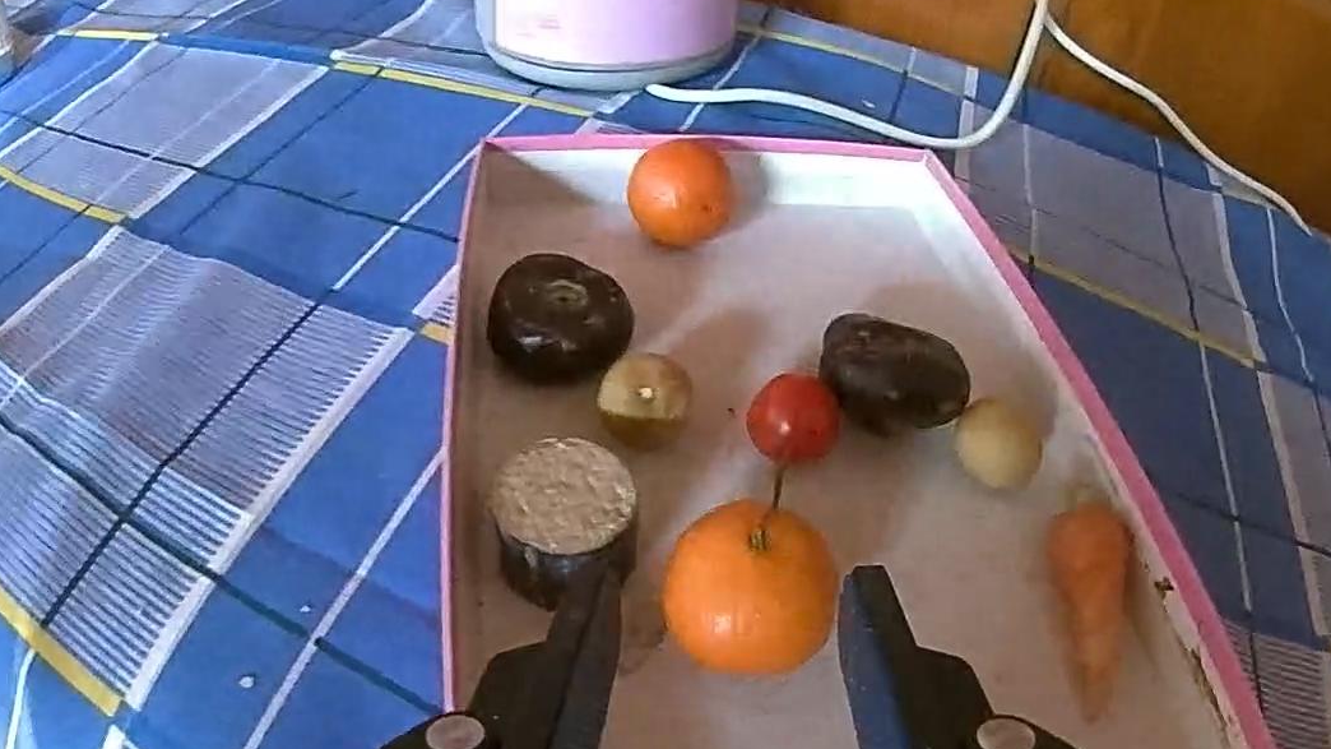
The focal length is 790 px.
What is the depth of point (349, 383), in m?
0.23
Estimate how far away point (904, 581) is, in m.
0.20
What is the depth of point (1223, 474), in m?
0.27
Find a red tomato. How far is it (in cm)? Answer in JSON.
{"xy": [791, 419], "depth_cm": 21.4}
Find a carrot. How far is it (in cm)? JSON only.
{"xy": [1088, 540], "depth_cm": 20.2}
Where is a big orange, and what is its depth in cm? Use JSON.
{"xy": [747, 592], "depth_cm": 16.2}
